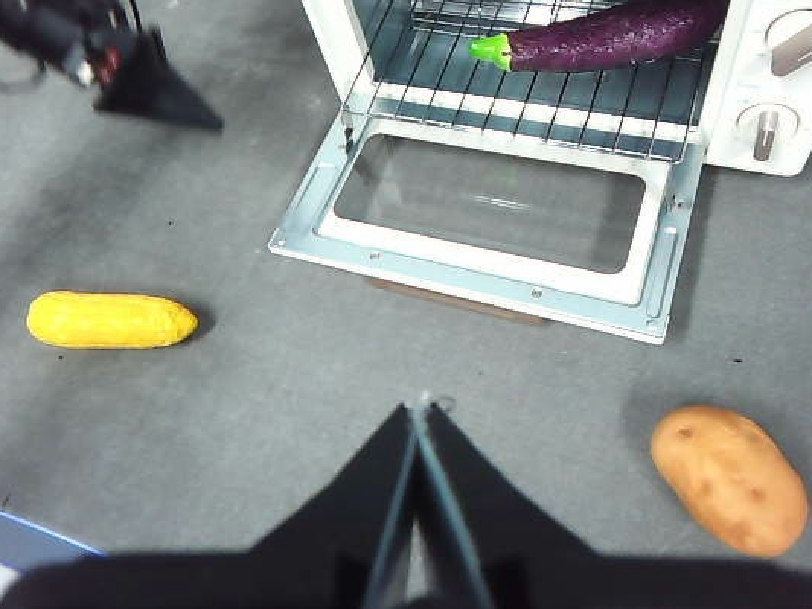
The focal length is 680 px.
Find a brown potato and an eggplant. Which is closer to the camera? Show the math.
Brown potato: pixel (730, 480), depth ≈ 37.9 cm
Eggplant: pixel (608, 31), depth ≈ 46.5 cm
Comparison: 37.9 < 46.5
Closer: brown potato
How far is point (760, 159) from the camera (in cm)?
46.2
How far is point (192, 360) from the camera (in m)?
0.534
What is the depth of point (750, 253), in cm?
50.1
